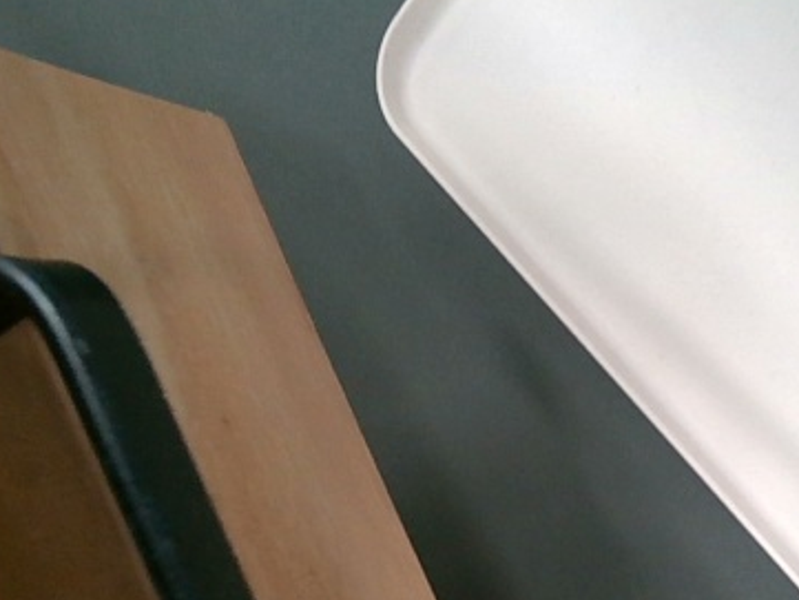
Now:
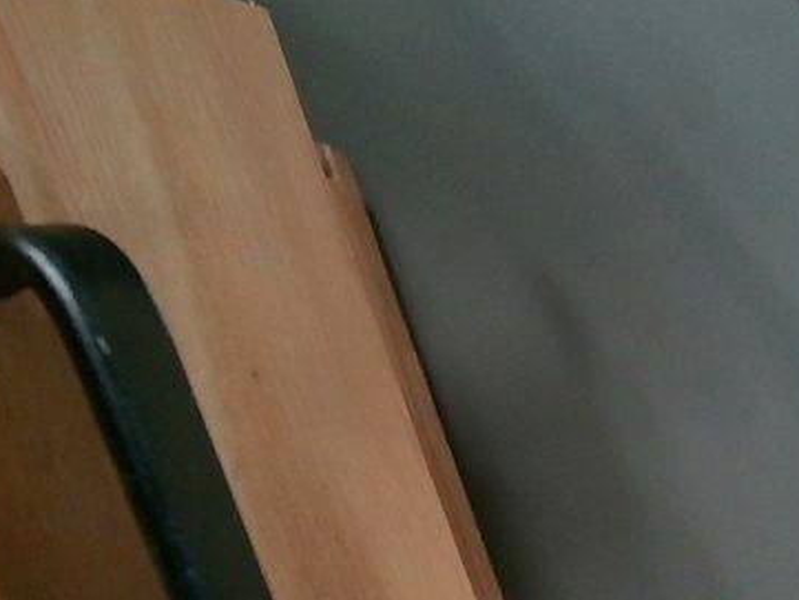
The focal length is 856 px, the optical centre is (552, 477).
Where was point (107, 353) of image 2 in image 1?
on the gripper
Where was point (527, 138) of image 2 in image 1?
hidden
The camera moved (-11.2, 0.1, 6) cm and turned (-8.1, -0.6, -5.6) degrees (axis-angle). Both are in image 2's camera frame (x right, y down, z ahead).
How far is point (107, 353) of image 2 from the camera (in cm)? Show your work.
In image 1: it moves with the camera, so can't triangulate
Depth ~ 11.9 cm
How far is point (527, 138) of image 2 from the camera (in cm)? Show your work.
In image 1: hidden, so can't triangulate
Depth ~ 37.5 cm
